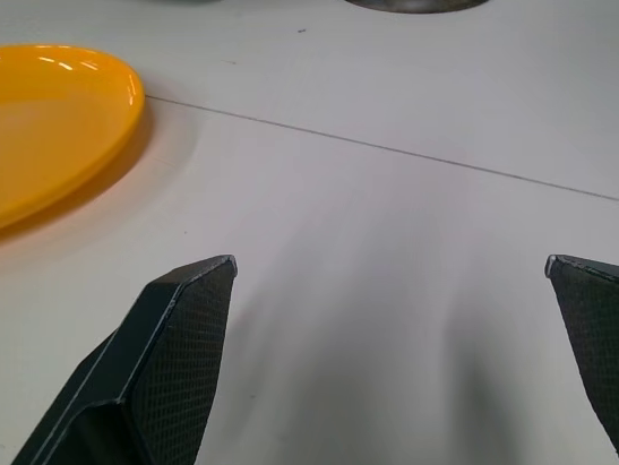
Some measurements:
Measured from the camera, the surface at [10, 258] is 201 mm away.
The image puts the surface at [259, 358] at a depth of 162 mm.
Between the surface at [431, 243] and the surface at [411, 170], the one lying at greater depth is the surface at [411, 170].
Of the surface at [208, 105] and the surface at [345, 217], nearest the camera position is the surface at [345, 217].
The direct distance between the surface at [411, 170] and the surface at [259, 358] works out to 140 mm.
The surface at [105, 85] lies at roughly 293 mm from the camera.
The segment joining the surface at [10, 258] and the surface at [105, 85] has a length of 141 mm.
